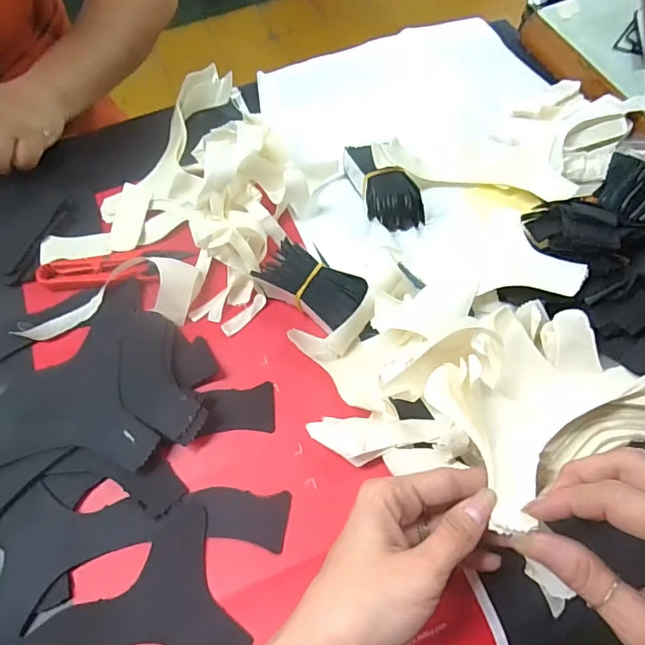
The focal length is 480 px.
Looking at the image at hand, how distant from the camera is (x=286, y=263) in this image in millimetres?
354

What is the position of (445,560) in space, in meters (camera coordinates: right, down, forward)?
(0.058, 0.112, 0.227)

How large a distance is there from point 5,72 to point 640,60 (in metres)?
0.611

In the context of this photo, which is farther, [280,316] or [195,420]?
[280,316]

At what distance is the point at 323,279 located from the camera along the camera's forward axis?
1.138ft

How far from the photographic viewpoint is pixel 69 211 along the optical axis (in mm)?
404

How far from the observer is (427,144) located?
46.6 cm

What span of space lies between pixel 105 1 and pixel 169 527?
482 millimetres

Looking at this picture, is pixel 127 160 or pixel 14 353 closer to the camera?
pixel 14 353

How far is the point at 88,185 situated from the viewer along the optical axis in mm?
426

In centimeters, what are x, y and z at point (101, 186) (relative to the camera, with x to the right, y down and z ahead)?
(-19.6, -12.1, 42.6)

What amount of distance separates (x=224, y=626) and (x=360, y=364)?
0.598ft

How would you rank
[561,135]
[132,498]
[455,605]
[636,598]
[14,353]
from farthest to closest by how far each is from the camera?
1. [561,135]
2. [14,353]
3. [132,498]
4. [455,605]
5. [636,598]

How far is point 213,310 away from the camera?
371mm

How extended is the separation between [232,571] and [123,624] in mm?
68

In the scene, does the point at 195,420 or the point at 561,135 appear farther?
the point at 561,135

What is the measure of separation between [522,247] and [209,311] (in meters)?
0.239

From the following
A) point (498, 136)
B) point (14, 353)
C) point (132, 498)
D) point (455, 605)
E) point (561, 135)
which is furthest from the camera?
point (498, 136)

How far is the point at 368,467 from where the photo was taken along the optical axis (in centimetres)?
31.5

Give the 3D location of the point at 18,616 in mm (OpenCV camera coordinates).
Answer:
(-180, 174, 284)

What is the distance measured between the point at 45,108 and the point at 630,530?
0.515m

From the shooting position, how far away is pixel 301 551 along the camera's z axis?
29.6 cm

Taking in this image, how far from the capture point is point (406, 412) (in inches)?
13.21
